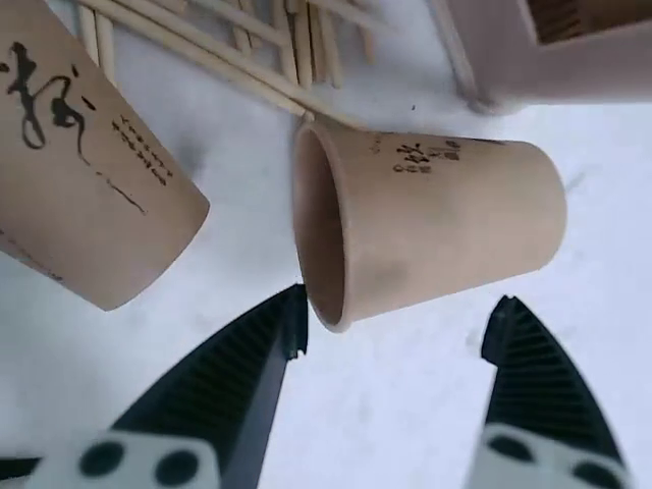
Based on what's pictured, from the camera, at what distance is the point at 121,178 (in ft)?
0.433

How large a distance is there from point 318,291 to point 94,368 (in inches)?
4.19

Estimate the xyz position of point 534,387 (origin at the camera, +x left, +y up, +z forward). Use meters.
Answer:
(-0.040, -0.029, 0.093)

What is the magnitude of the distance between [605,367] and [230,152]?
0.223m

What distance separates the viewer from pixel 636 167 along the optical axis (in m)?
0.225

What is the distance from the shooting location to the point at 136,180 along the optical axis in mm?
135

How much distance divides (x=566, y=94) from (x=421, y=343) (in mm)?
129

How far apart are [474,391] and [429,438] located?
3.4cm

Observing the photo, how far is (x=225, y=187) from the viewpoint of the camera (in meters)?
0.194

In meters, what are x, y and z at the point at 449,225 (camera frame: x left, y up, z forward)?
(-0.036, 0.006, 0.142)

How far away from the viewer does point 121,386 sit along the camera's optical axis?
205 mm

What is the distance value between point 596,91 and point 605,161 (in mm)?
101

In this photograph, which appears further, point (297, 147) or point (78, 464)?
point (297, 147)

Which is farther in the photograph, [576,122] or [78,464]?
[576,122]

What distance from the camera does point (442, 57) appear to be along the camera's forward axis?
197 millimetres

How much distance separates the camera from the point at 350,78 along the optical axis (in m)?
0.193

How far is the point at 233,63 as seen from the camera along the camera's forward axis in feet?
0.587

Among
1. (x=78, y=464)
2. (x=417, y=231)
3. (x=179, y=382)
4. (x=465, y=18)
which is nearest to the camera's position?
(x=78, y=464)

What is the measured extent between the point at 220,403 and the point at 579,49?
0.433 feet

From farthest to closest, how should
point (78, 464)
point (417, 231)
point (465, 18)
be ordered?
point (465, 18) → point (417, 231) → point (78, 464)

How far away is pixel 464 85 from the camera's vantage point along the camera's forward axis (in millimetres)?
200

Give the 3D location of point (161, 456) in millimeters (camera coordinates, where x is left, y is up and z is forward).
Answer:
(28, -34, 74)

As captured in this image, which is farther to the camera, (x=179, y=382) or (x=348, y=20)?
(x=348, y=20)
